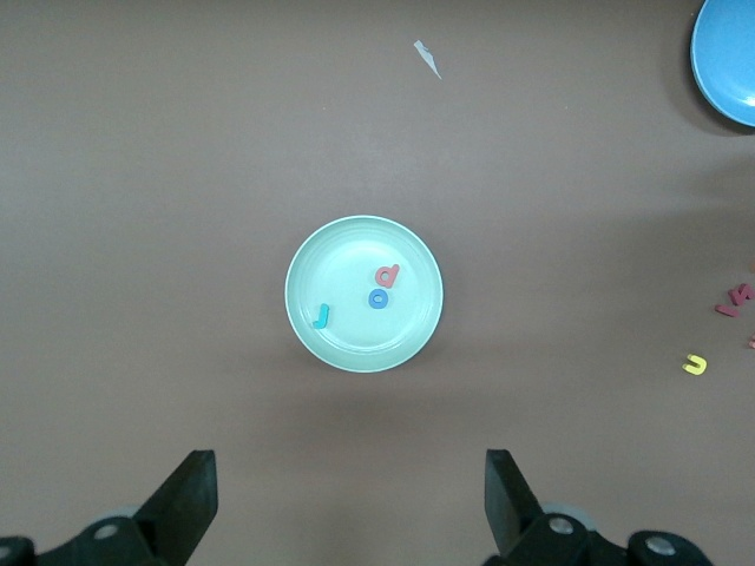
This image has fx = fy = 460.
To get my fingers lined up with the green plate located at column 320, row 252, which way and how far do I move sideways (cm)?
6.7 left
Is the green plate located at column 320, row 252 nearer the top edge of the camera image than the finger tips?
yes
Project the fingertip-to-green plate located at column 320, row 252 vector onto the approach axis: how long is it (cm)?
42.3
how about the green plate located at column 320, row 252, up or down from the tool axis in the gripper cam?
up
